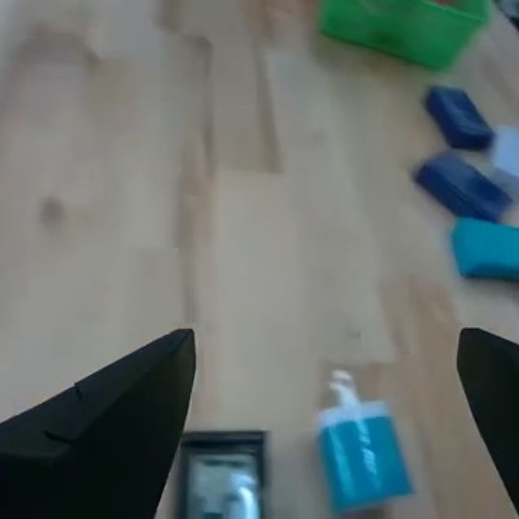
Is the teal block seen at (x=503, y=253) right of the gripper or left of it? Answer in a sentence.
Relative to my fingers, the teal block seen at (x=503, y=253) is on my right.
Please estimate how far the teal block seen at (x=503, y=253) lies ahead of the gripper tips along its pointing axis. Answer in a sentence.
Projected onto the approach axis, the distance from the fingertips to the teal block seen at (x=503, y=253) comes to 15.3 cm.
